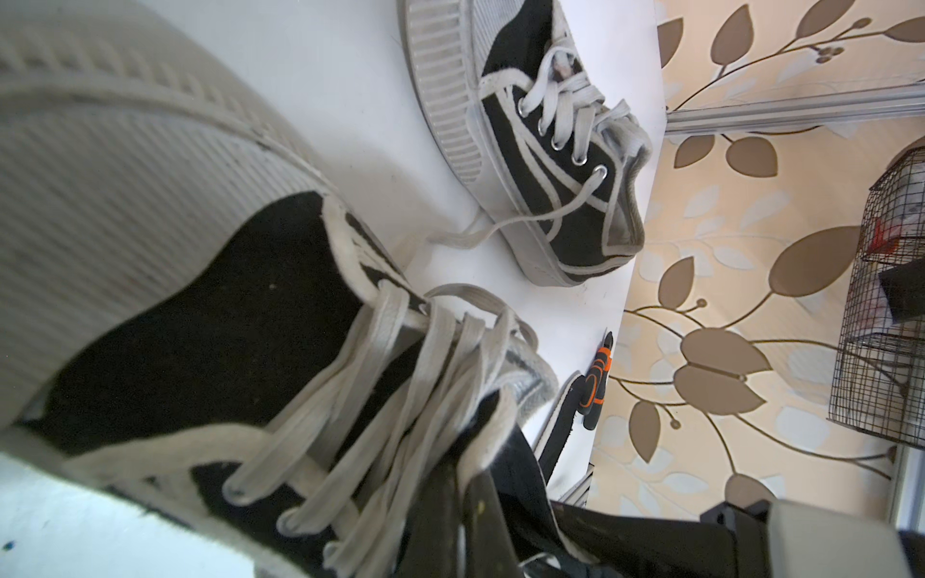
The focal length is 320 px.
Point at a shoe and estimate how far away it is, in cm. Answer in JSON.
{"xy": [547, 155], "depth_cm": 17.8}
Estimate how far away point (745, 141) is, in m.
0.645
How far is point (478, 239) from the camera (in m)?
0.218
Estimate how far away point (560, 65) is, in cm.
16.8
